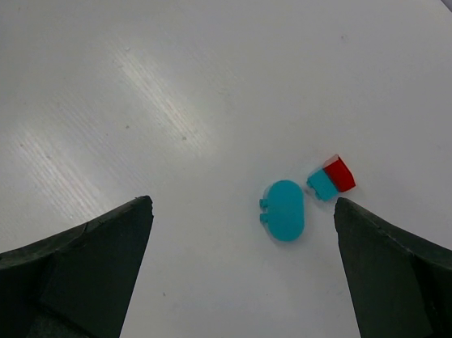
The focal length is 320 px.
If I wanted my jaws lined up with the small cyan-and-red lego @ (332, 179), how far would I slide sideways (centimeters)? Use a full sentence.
The horizontal offset in the image from the tool tip to the small cyan-and-red lego @ (332, 179) is 8.6 cm to the right.
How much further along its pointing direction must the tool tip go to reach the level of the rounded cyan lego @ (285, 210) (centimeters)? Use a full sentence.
The approach depth from the fingertips to the rounded cyan lego @ (285, 210) is about 9.2 cm.
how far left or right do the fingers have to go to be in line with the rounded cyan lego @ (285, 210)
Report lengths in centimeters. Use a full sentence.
With respect to the gripper tips, the lateral displacement of the rounded cyan lego @ (285, 210) is 3.8 cm to the right.
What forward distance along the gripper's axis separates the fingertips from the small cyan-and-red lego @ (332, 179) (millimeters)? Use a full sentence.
Moving straight along its axis, the tool tip reaches the level of the small cyan-and-red lego @ (332, 179) after 117 mm.
